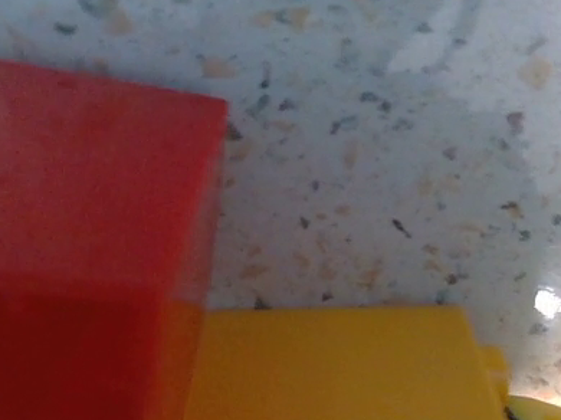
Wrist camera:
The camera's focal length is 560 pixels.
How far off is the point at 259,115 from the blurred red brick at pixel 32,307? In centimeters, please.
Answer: 4.4 cm
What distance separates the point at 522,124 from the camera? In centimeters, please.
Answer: 7.0 cm
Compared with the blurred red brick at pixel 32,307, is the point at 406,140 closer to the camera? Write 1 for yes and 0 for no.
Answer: 0
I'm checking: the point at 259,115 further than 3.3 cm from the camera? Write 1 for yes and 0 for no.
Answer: 1
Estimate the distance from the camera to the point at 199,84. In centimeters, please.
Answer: 7.0 cm
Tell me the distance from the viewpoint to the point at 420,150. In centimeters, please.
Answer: 7.2 cm
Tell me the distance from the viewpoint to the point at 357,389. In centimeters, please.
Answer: 6.7 cm
